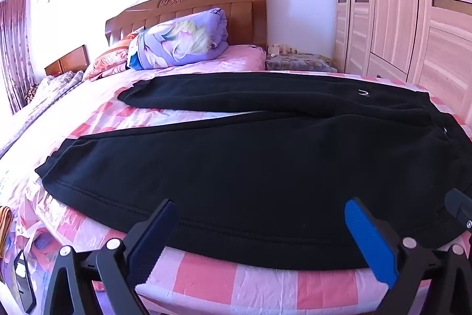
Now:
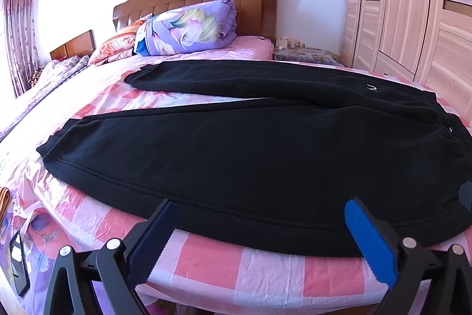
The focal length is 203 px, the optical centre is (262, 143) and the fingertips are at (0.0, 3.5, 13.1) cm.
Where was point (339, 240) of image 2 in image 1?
[333, 253]
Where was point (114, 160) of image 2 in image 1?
[111, 181]
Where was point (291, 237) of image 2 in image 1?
[283, 253]
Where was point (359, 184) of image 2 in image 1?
[352, 195]
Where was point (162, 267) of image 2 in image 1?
[161, 285]
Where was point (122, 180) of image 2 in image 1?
[119, 202]
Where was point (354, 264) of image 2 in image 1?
[347, 276]
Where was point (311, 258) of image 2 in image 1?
[304, 272]
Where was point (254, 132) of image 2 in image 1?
[246, 148]
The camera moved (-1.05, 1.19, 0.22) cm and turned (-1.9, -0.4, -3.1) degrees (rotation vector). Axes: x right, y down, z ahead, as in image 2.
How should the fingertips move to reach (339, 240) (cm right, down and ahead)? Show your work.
Match in image 1: (333, 253)
Lens distortion: too large to triangulate
Depth ≈ 16.5 cm
Right of the camera ≈ 7.2 cm
Down from the camera ≈ 9.0 cm
Offset = (right, down, depth) - fingertips = (7.2, 9.0, 16.5) - (0.0, 3.5, 13.1) = (7.2, 5.5, 3.4) cm
Between the fingers? no
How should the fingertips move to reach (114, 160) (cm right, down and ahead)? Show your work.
Match in image 1: (111, 181)
Lens distortion: too large to triangulate
Depth ≈ 24.3 cm
Right of the camera ≈ -22.0 cm
Down from the camera ≈ 2.4 cm
Offset = (right, down, depth) - fingertips = (-22.0, 2.4, 24.3) - (0.0, 3.5, 13.1) = (-22.0, -1.1, 11.2) cm
Between the fingers? no
